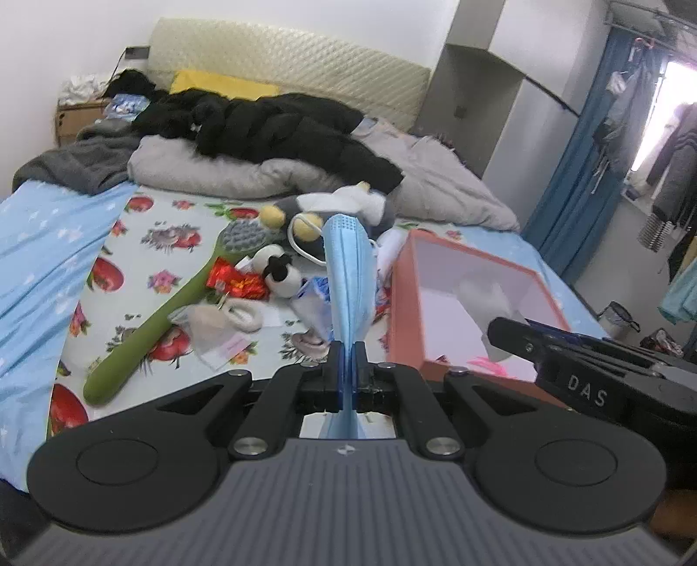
Input: Estimate depth: the blue curtain near 580,174. (in meters)
Output: 1.970
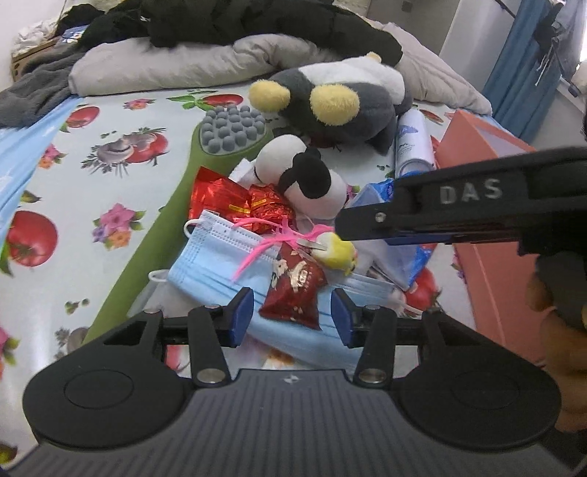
Input: Estimate depth: the black-and-white plush near 304,180. (in meters)
Output: 0.233
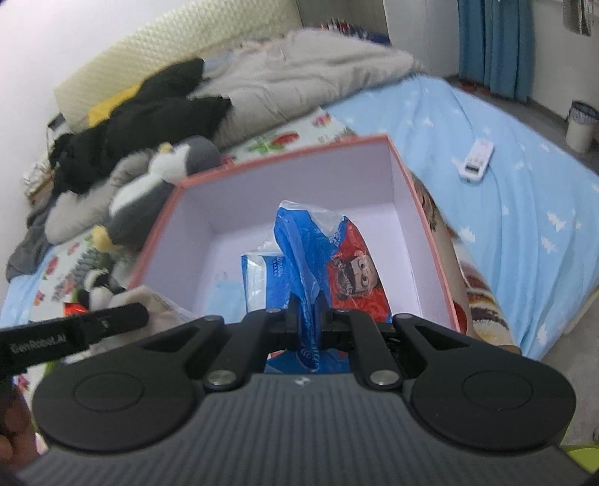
Input: Estimate depth: the box near 368,171. (in meters)
Output: 0.357
